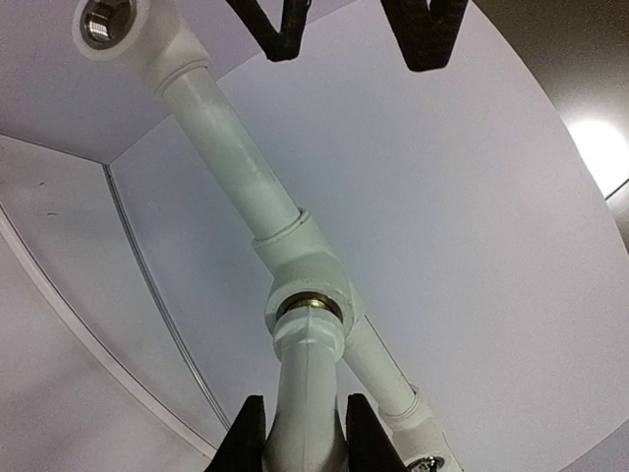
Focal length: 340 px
(1) Can you tell how far the point at x=157, y=206 is from the camera?
Solution: The camera is 678 mm from the point at x=157, y=206.
(2) What's the distance to the white faucet at x=307, y=384 from the camera position?
Solution: The depth is 90 mm.
(3) The white faucet at x=307, y=384 is how far from the point at x=596, y=242?
Solution: I'd say 725 mm.
(4) Tell me if the point at x=169, y=93 is beyond 52 mm from the camera.
Solution: Yes
